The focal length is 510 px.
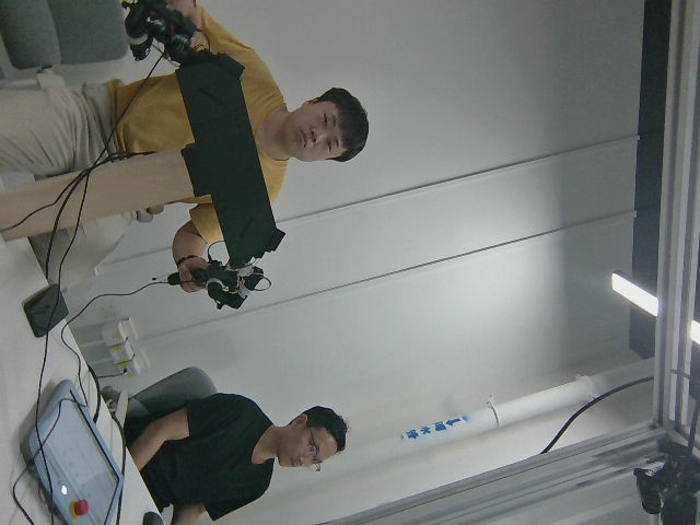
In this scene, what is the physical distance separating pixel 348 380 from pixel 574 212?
1.577 metres

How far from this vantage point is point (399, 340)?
288.9 cm

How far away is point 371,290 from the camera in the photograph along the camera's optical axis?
2764 millimetres

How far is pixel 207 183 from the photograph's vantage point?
1082mm

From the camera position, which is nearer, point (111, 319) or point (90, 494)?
point (90, 494)

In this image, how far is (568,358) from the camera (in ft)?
10.324

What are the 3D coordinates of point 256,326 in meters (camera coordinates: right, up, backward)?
(-0.500, -0.324, -2.705)

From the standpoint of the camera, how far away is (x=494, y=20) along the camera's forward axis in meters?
2.434

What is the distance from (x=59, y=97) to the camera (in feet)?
4.350

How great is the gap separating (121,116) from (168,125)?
129mm

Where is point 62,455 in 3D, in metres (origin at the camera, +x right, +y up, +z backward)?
(-0.570, -0.376, -1.003)

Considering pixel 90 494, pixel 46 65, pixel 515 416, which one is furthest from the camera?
pixel 515 416

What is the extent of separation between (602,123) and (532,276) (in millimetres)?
895

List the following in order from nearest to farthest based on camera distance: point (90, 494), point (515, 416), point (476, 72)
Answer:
point (90, 494), point (476, 72), point (515, 416)

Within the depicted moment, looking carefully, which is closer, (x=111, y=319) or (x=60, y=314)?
(x=60, y=314)

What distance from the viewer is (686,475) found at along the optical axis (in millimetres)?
667

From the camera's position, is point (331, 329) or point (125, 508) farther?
point (331, 329)

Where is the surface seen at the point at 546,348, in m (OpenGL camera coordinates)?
(1.189, -0.504, -3.093)

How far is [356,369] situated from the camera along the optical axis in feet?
9.484

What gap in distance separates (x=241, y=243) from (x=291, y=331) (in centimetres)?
165.6

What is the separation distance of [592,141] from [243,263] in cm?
227.5

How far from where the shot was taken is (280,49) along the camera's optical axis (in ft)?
7.560

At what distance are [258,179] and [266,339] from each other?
1.759 metres
